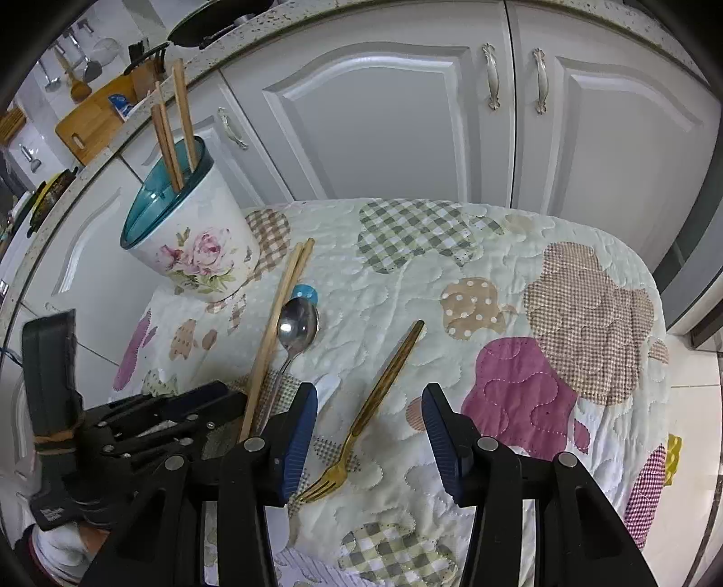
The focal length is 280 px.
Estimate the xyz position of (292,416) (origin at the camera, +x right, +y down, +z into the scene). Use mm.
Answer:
(-26, 34, 92)

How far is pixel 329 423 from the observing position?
170mm

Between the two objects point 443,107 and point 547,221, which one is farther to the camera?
point 443,107

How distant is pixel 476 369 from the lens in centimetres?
16.2

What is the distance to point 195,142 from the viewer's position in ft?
0.607

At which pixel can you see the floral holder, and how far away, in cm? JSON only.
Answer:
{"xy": [194, 235], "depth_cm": 18.9}

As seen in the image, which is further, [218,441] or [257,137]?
[257,137]

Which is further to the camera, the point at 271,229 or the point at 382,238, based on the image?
the point at 271,229

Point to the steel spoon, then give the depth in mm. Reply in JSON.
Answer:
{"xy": [297, 328], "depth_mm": 193}

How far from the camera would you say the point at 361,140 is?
1.295ft

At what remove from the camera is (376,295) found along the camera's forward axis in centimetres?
20.8

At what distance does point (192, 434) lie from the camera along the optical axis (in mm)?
129

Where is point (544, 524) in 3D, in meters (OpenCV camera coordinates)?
(0.049, 0.055, 0.048)

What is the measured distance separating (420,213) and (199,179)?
0.627 ft

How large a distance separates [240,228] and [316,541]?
264 mm

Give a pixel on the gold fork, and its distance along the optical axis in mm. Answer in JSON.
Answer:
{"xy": [377, 398], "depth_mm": 168}

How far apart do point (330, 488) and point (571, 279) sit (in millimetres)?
222

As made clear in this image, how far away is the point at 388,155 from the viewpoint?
0.412 meters

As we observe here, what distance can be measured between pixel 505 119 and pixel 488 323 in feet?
1.130

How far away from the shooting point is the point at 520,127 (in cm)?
29.3
